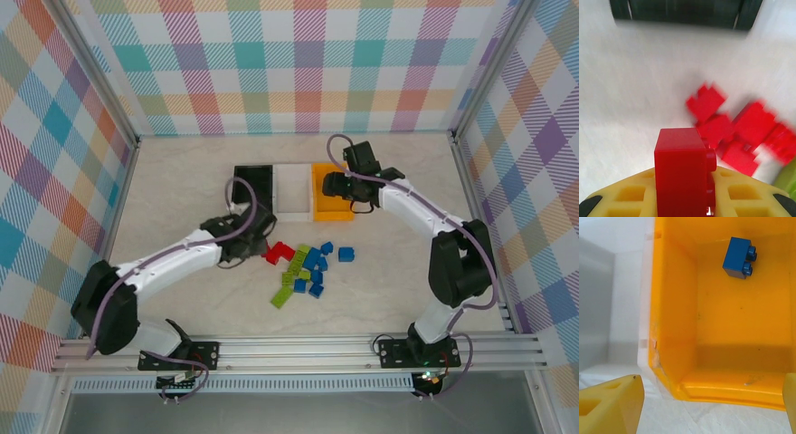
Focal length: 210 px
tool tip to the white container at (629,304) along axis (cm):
17
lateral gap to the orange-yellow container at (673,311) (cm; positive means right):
-3
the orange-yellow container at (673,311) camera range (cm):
18
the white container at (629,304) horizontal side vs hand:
left
